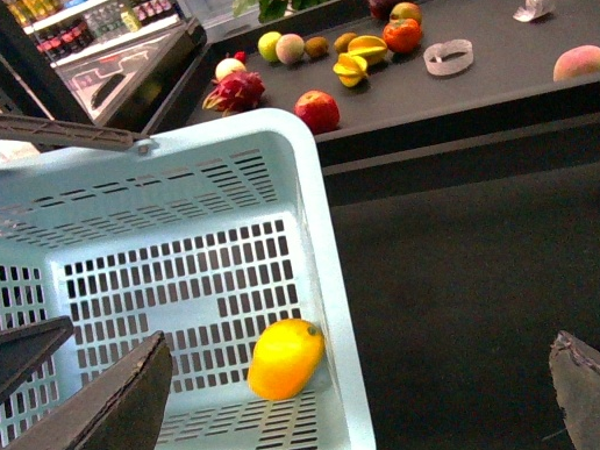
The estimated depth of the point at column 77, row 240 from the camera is 54.1 centimetres.
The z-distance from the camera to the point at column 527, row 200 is 64.6 centimetres.
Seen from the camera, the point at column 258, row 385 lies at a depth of 47.1 centimetres.
